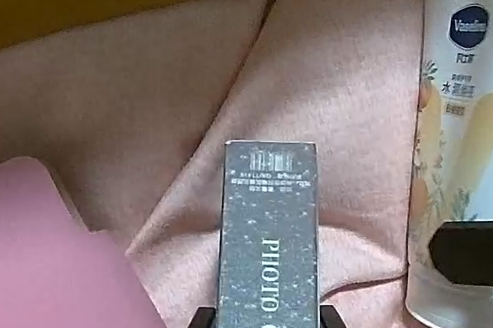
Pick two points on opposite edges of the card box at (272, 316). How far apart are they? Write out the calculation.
Real size ≈ 2.2 cm
Edge pixels: (216, 315), (317, 318)
Size in the image = √((317 − 216)² + (318 − 315)²) = 101 px
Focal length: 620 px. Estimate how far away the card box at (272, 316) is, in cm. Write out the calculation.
Depth = focal length × real size ÷ size in the image = 620 × 2.2 ÷ 101 = 13.5 cm
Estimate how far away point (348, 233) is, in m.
0.196
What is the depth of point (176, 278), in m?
0.190
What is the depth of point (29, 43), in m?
0.164
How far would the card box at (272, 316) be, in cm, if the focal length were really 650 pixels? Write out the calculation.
Depth = focal length × real size ÷ size in the image = 650 × 2.2 ÷ 101 = 14.2 cm
